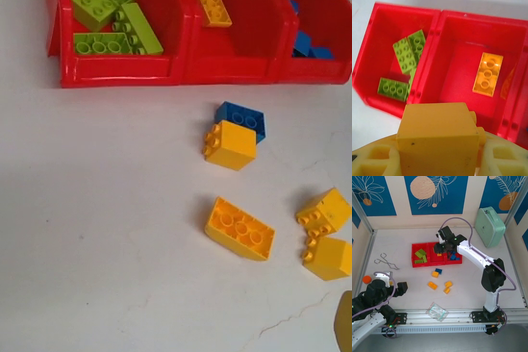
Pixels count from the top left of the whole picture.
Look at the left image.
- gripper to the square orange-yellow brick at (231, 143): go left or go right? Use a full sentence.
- To center on the square orange-yellow brick at (231, 143), the arm must translate right.
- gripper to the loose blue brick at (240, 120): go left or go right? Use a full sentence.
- To center on the loose blue brick at (240, 120), the arm must translate right.
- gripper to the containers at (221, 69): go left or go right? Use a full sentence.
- To center on the containers at (221, 69), the arm must translate right.
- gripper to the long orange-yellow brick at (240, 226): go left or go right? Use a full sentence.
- To center on the long orange-yellow brick at (240, 226), the arm must translate right.
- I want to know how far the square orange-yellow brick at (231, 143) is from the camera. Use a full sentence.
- The square orange-yellow brick at (231, 143) sits 360 millimeters from the camera.
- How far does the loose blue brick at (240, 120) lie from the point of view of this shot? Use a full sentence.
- The loose blue brick at (240, 120) is at a depth of 390 millimeters.
